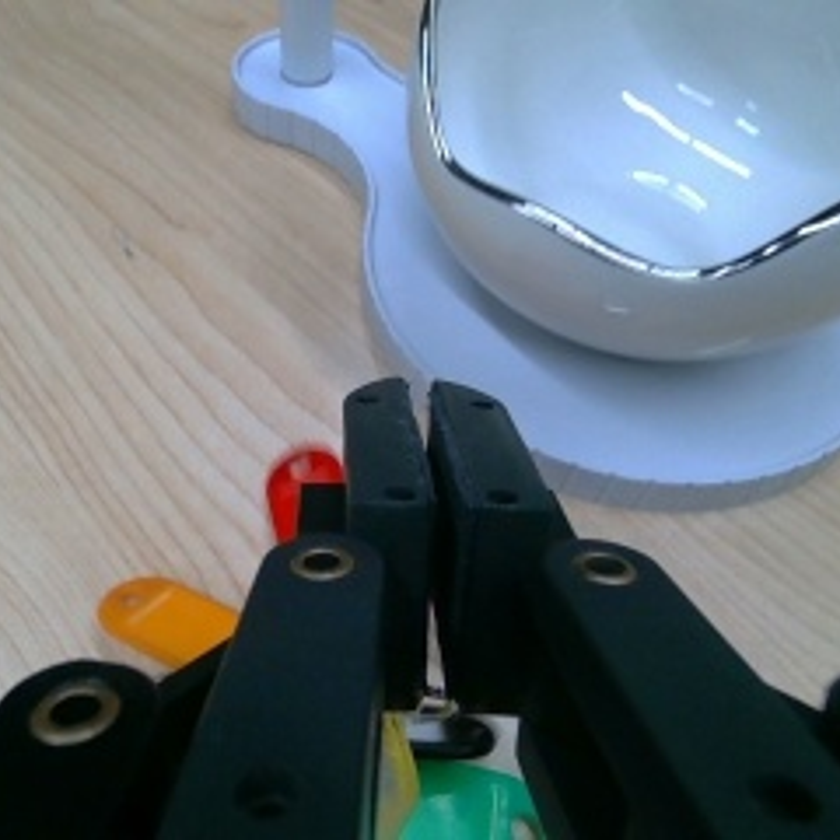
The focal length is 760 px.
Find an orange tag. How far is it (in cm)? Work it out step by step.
Position in the image: (159, 617)
Opposite edges: (148, 652), (181, 586)
Size in pixels = sqrt((181 - 148)**2 + (652 - 586)**2) = 74 px
Physical size ~ 1.7 cm
Depth = focal length * physical size / size in pixels = 760 * 1.7 / 74 = 17.5 cm
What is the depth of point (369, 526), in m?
0.08
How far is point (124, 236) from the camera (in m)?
0.26
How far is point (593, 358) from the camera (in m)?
0.22
